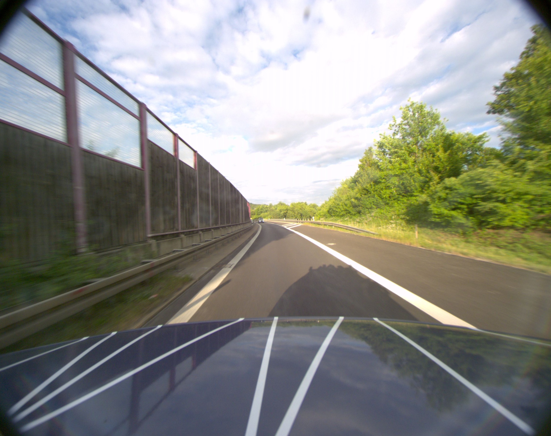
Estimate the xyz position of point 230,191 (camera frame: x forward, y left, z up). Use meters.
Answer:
(17.89, 4.25, 2.63)

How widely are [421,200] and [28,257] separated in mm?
17641

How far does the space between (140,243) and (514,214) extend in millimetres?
14063

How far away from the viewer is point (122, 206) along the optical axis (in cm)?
497

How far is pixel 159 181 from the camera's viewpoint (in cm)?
653

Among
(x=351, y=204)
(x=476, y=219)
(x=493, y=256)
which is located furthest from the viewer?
(x=351, y=204)

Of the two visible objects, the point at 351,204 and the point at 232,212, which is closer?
the point at 232,212

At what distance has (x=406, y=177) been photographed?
17.4m

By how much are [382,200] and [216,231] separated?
15792 mm

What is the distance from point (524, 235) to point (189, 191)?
1391 cm

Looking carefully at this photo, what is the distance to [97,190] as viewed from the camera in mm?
4295

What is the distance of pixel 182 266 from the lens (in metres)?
5.20

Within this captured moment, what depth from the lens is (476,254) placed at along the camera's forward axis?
724 cm

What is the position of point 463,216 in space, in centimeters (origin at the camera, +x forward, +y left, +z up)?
(980, -945, 19)

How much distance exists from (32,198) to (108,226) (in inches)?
59.0

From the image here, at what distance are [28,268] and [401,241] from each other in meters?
12.3

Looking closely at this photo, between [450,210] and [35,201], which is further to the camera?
[450,210]

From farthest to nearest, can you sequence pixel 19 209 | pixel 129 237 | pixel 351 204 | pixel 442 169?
pixel 351 204 > pixel 442 169 > pixel 129 237 > pixel 19 209

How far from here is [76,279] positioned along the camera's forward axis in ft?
9.60

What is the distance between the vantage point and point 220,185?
14375 millimetres

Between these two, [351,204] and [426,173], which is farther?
[351,204]

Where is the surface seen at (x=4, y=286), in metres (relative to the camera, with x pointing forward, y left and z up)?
(2.67, 3.76, -0.91)

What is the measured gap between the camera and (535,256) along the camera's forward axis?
649cm
